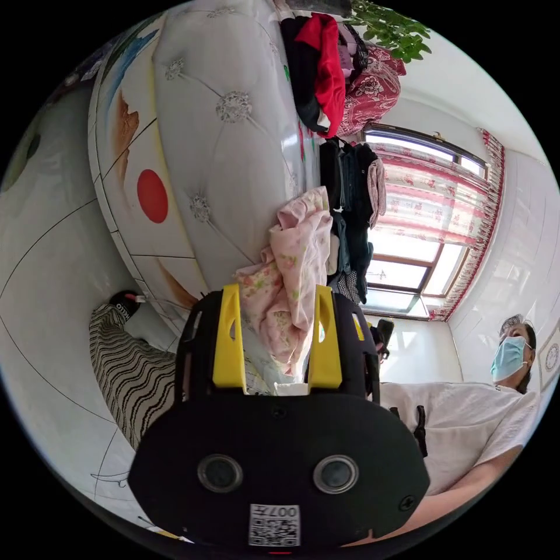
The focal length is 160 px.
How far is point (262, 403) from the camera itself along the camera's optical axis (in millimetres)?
48

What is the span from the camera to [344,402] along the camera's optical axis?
4.7 cm

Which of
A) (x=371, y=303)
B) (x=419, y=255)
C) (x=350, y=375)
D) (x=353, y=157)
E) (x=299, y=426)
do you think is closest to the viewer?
(x=299, y=426)

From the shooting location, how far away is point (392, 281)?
2.542m

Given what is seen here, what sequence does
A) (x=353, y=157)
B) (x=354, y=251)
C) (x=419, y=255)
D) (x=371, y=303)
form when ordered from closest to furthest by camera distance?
1. (x=353, y=157)
2. (x=354, y=251)
3. (x=419, y=255)
4. (x=371, y=303)

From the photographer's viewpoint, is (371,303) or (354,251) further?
(371,303)

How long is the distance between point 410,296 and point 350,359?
3336 mm

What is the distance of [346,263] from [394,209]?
1.421 m

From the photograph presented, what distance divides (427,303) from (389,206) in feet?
6.724

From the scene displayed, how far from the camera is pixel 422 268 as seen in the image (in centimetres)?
216.4

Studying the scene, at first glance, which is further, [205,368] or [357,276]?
[357,276]

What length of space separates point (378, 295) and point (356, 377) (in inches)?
121.98

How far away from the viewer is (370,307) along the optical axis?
8.725 ft

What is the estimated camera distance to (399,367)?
1890 millimetres

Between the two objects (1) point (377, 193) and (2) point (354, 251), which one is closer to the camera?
(1) point (377, 193)

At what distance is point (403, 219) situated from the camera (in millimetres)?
1596

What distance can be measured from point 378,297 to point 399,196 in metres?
1.780

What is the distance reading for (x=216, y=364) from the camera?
0.213 feet

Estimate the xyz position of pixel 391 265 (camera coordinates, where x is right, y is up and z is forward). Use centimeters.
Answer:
(183.6, 32.2, 236.7)

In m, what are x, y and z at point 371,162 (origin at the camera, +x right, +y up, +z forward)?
(0.392, 0.529, 0.530)

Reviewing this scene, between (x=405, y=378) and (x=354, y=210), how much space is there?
2.474 meters

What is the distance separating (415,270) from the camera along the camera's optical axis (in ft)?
7.369

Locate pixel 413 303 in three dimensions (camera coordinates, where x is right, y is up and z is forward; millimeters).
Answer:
(2405, -350, 2413)
